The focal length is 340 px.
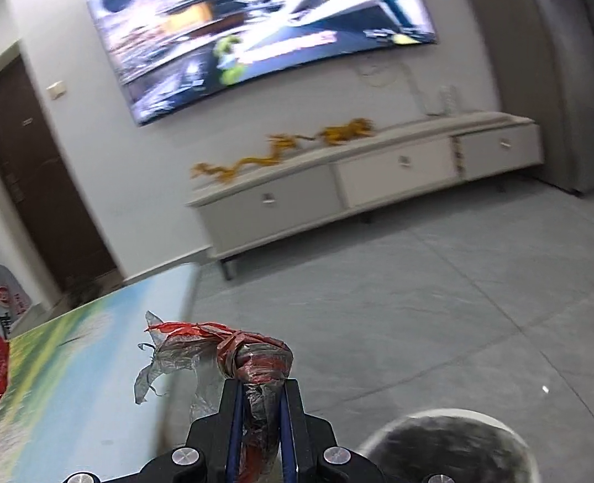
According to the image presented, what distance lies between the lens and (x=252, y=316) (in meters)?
1.202

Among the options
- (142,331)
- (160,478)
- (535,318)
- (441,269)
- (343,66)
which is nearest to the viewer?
(160,478)

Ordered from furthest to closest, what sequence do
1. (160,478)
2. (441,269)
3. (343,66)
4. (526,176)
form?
(526,176) → (343,66) → (441,269) → (160,478)

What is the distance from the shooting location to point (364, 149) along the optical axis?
141.9 centimetres

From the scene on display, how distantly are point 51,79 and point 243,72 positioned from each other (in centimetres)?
102.9

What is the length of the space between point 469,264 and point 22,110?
9.607 ft

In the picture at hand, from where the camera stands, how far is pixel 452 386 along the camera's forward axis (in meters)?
0.681

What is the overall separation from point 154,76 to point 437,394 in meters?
1.624

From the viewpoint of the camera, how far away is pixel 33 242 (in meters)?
2.168

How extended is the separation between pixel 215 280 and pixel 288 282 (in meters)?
0.406

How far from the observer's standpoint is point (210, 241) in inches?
57.24

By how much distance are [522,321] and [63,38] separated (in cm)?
227.0

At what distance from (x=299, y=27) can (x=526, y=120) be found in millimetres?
1213

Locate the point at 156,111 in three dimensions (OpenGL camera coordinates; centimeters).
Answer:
(-62.8, 62.9, -141.9)

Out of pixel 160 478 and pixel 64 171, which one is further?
pixel 64 171

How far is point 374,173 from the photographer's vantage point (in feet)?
4.788

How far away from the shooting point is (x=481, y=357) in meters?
0.730

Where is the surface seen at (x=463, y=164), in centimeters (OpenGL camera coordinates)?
(77.9, 38.7, -144.6)

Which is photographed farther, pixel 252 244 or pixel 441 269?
pixel 252 244

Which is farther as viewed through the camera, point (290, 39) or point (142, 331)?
point (290, 39)

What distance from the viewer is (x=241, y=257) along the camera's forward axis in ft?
5.597

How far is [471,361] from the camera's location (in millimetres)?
733

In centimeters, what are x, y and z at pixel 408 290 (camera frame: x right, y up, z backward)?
(37.0, -15.2, -107.9)
